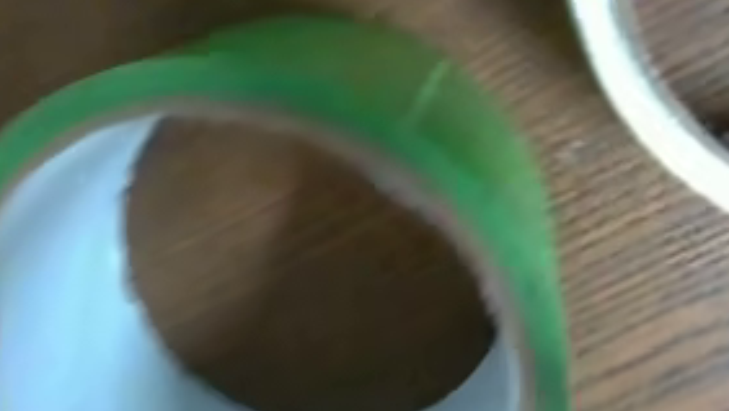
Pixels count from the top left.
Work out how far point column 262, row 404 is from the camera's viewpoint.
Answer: 171 millimetres, roughly.
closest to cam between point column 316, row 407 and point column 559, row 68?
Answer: The closer one is point column 559, row 68.
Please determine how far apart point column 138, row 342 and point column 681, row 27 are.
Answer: My estimate is 115 millimetres.
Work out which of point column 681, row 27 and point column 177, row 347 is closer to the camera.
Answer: Going with point column 681, row 27.
